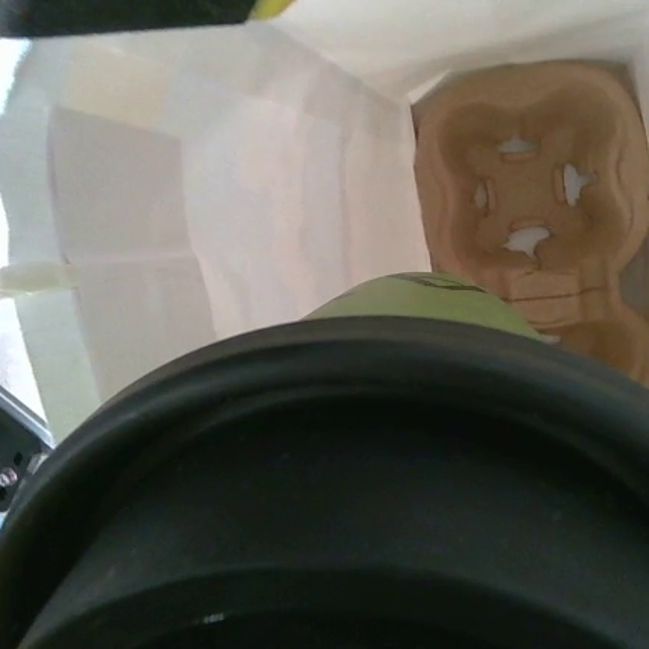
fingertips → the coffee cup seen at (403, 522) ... 5 centimeters
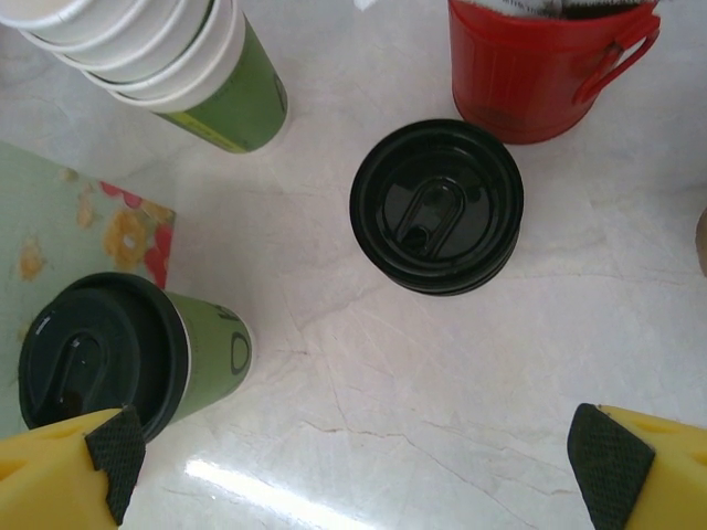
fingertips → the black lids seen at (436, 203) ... 17 centimeters
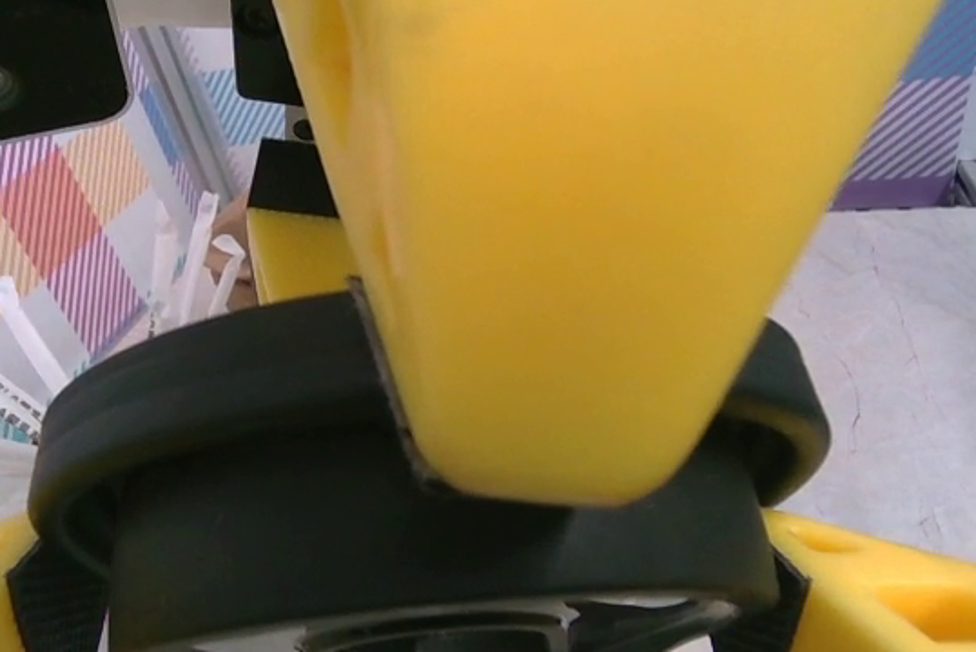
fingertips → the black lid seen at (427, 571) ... 5 centimeters
